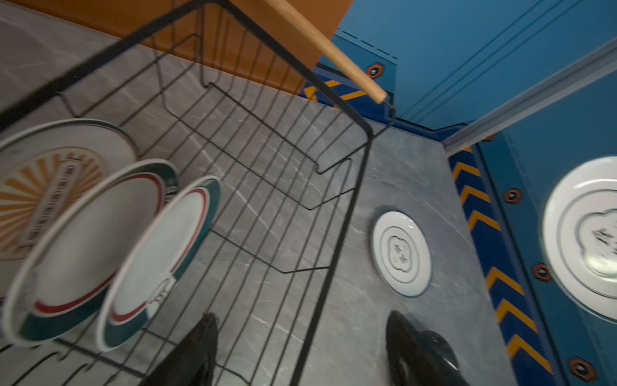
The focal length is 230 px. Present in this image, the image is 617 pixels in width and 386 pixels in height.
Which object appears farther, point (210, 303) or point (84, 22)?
point (84, 22)

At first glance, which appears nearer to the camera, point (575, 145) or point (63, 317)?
point (63, 317)

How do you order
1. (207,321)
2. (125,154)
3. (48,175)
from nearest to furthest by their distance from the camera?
(207,321) → (48,175) → (125,154)

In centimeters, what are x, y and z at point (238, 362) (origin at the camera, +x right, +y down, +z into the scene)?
(-9.9, 22.2, 31.9)

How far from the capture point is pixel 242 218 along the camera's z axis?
38.9cm

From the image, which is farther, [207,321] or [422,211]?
[422,211]

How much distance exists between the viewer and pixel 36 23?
340 mm

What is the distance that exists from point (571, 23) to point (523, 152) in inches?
11.53

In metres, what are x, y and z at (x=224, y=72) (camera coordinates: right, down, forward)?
(-0.173, -0.232, 0.473)

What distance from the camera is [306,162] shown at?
0.494 meters

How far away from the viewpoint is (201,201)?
27.9 centimetres

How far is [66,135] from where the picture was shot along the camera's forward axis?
20.0 centimetres

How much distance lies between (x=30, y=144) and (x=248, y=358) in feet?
1.073

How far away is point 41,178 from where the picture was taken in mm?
200

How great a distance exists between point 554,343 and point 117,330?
890 mm

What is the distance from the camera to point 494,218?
711 mm

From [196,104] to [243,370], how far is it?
0.409 metres

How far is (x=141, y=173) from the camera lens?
0.750 feet

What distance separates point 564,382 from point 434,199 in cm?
48.1

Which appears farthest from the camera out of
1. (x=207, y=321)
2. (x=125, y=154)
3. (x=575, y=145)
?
(x=575, y=145)

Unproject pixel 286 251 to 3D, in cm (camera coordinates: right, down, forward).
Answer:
(-4.0, 9.6, 40.6)

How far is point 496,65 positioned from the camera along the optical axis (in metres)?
0.561

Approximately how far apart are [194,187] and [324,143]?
14.29 inches
